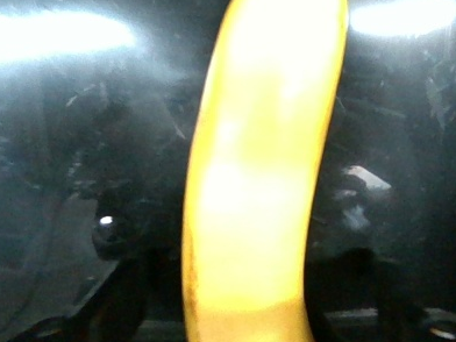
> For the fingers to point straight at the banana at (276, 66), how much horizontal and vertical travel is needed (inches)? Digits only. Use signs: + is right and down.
[0.3, -3.2]
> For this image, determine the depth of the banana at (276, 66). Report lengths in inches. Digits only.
4.4
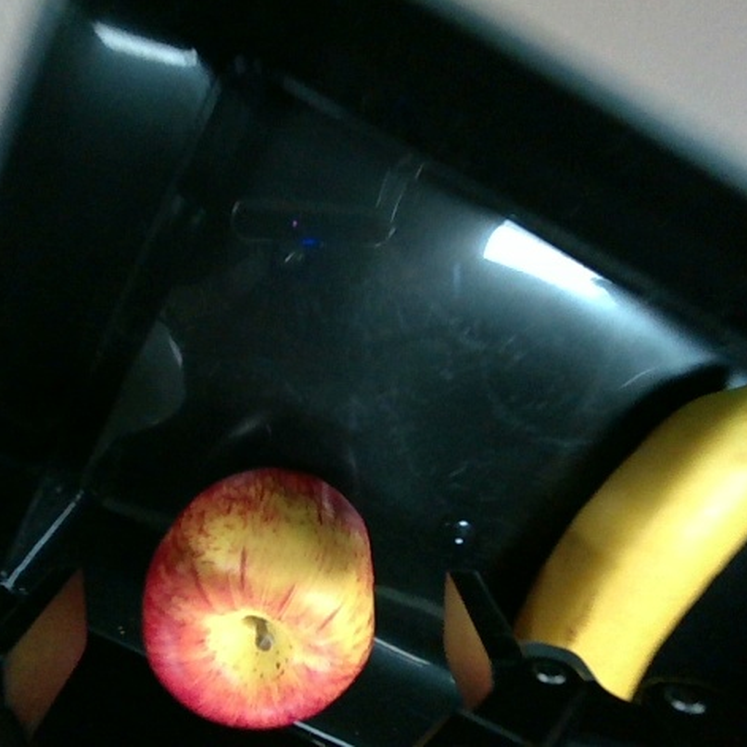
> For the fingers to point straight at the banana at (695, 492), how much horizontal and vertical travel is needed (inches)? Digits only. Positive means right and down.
[5.2, -0.9]
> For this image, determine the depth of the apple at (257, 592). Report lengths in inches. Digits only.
6.5
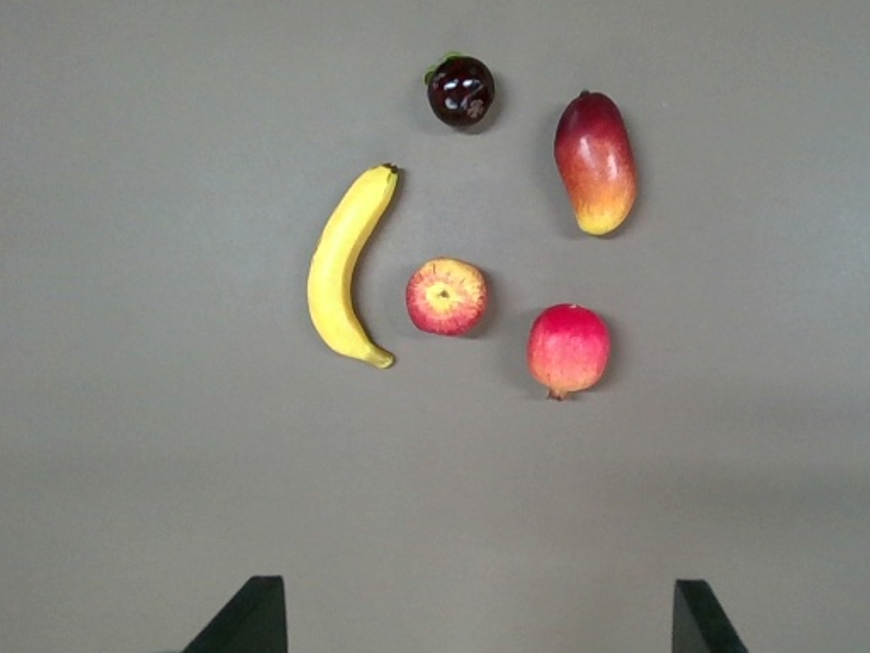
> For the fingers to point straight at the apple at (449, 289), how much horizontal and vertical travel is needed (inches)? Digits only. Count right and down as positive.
[-2.1, -3.6]
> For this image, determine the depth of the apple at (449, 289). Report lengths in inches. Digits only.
22.8
